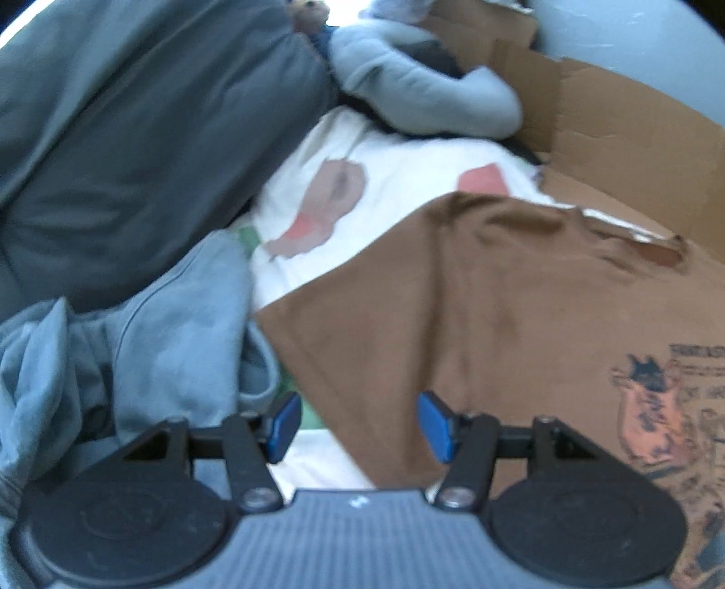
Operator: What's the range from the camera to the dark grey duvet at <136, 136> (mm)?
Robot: 254 mm
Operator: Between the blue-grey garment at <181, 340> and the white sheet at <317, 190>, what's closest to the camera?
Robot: the blue-grey garment
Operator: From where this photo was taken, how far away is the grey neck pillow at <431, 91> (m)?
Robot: 0.324 m
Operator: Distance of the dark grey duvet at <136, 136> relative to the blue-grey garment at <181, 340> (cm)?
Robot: 23.2 cm
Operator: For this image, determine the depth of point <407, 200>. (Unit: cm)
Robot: 33.4 cm
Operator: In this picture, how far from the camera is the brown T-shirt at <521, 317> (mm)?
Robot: 247 mm
